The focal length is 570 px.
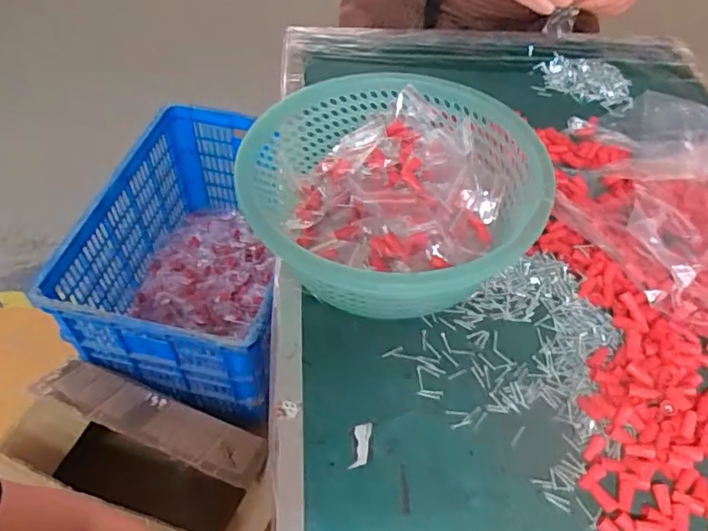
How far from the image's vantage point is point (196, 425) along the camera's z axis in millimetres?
1061

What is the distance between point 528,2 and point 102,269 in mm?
1011

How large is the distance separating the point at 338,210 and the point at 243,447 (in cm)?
63.4

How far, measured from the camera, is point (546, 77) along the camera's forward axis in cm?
80.4

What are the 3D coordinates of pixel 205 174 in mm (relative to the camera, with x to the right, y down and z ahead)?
(-414, -253, 1581)

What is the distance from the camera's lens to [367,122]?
0.615 m

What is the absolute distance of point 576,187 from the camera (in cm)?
65.8

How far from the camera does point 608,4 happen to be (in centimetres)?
74.4

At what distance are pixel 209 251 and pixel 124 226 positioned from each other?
24.0 centimetres

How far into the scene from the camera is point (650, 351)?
0.505 meters

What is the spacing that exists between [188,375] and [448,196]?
79.4 cm

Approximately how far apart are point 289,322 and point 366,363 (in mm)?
80

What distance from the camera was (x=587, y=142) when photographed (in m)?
0.701

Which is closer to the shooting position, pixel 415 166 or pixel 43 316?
pixel 415 166

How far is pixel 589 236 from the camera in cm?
58.1

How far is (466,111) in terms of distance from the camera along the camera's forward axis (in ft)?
1.937

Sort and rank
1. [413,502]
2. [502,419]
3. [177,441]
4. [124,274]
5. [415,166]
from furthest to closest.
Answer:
[124,274] > [177,441] > [415,166] > [502,419] > [413,502]

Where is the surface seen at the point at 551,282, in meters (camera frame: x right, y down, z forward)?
(0.195, 0.017, 0.558)

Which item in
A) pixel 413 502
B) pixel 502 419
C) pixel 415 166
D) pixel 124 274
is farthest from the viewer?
pixel 124 274

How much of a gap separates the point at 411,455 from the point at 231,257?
3.692ft

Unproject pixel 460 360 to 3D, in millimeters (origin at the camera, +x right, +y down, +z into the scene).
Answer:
(95, 85, 507)

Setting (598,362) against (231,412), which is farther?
(231,412)

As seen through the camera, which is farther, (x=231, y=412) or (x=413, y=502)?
(x=231, y=412)
